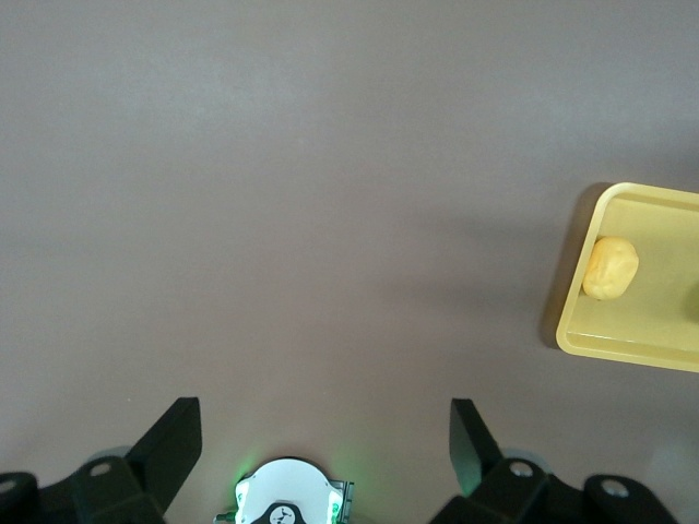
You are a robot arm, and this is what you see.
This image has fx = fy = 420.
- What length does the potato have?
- 0.091 m
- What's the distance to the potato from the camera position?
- 0.594 m
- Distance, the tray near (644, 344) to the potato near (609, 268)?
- 0.174 m
